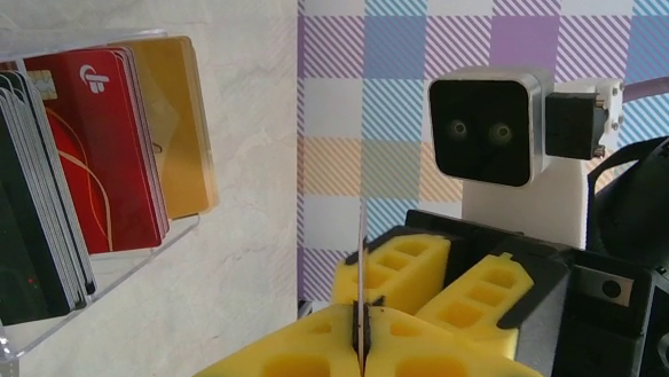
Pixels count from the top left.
Operator: Suppose a camera move to centre the tan-yellow credit card near (164, 60) is too small. Which side of centre will the tan-yellow credit card near (164, 60) still be on, right or left?
Robot: Left.
Operator: Assuming x increases rightward, does the red credit card near (100, 146) have a smaller x-coordinate than the image's centre pixel?
Robot: Yes.
Operator: If I crop the image to keep only what lies left of the gripper, will the red credit card near (100, 146) still be in the crop?
Robot: Yes.
